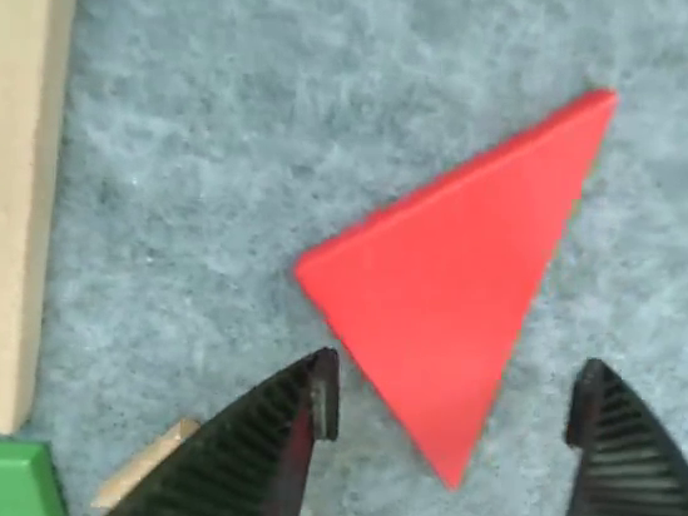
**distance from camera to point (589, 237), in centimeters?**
11.5 cm

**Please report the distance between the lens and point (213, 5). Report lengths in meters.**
0.105 m

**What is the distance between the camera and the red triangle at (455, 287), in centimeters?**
11.5 cm

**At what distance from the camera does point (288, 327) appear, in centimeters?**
13.0 cm

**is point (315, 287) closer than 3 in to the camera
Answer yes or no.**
no

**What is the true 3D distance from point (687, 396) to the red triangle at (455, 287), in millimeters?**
64 mm

